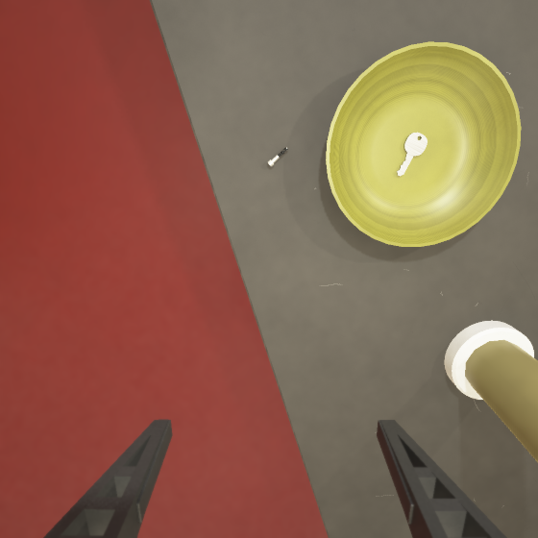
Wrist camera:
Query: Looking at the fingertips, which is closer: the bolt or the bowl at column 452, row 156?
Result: The bolt
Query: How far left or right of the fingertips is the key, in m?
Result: Right by 0.13 m
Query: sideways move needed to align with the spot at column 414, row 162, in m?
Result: Right by 0.13 m
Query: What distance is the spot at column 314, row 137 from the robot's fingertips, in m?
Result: 0.29 m
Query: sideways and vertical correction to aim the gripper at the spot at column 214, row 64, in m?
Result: Left by 0.05 m; up by 0.15 m
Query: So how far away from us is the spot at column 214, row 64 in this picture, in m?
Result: 0.33 m
